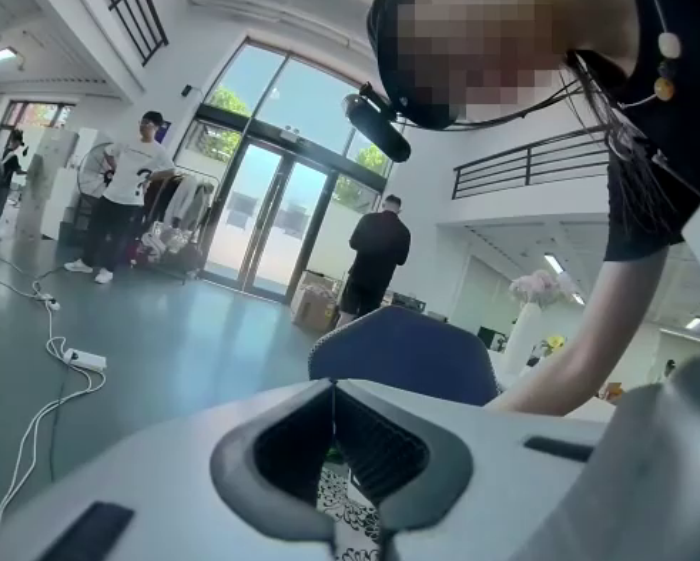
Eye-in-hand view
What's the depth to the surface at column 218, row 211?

Estimated at 2.8m.

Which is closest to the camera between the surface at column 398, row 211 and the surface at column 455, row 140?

The surface at column 398, row 211 is the nearer one.

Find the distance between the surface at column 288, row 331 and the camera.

It's roughly 2.3m from the lens.

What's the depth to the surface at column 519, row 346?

It's 0.5m away.

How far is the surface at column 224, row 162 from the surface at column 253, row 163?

~0.4m

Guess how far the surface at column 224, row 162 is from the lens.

Looks like 2.7m.

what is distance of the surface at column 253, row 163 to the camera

2.9m from the camera.

